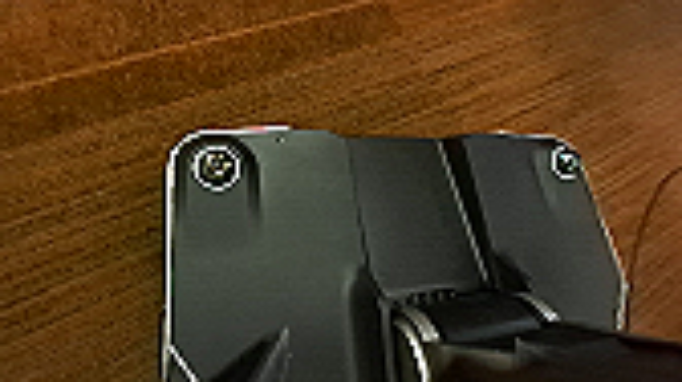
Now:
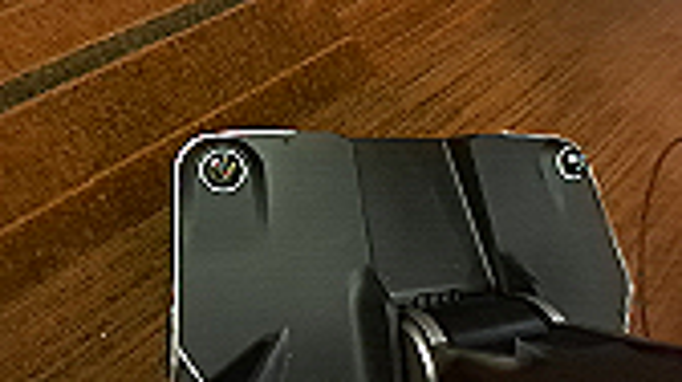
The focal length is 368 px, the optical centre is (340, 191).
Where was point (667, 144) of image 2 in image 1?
[677, 166]
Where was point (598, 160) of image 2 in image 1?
[604, 167]
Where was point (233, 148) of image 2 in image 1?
moved
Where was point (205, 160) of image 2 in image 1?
moved
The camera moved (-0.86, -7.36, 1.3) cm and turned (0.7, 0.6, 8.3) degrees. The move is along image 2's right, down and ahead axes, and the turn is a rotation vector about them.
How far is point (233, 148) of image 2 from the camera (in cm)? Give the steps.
Same point in image 1: it moved, so can't triangulate
Depth by eye ≈ 44.8 cm
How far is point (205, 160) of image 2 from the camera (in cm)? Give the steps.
Same point in image 1: it moved, so can't triangulate
Depth by eye ≈ 43.5 cm
